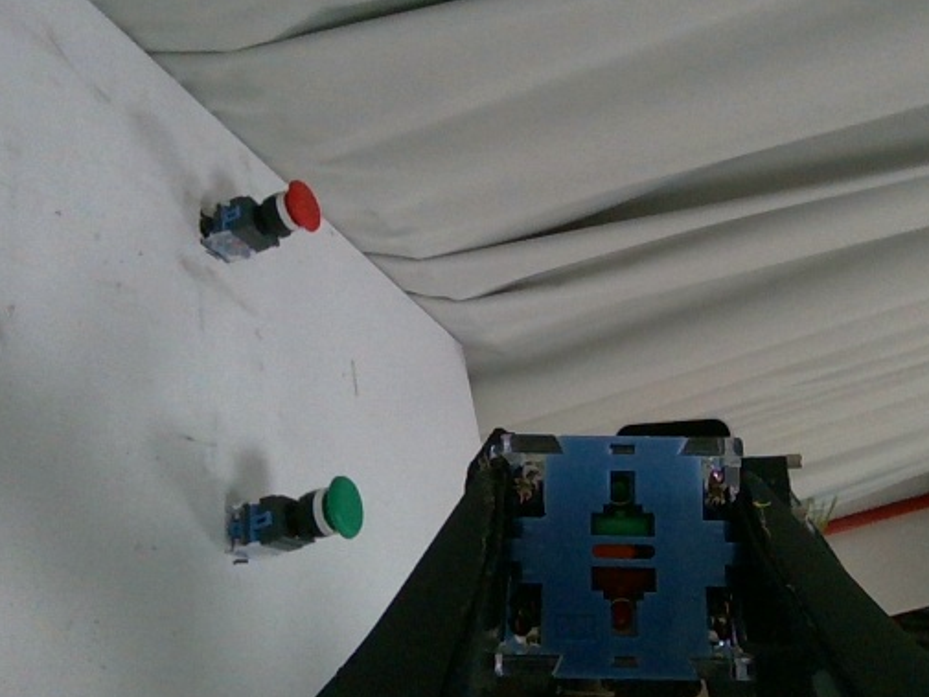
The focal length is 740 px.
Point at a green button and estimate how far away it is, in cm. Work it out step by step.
Pixel: (302, 514)
Edge pixels: (225, 532), (363, 504)
Size in pixels = sqrt((363 - 225)^2 + (532 - 504)^2) = 141 px
Physical size ≈ 8.3 cm
Depth = focal length * physical size / size in pixels = 740 * 8.3 / 141 = 43.6 cm
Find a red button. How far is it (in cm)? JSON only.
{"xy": [265, 219], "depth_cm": 49.6}
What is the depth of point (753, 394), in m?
1.237
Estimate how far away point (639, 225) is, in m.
0.783
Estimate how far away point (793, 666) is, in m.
0.075
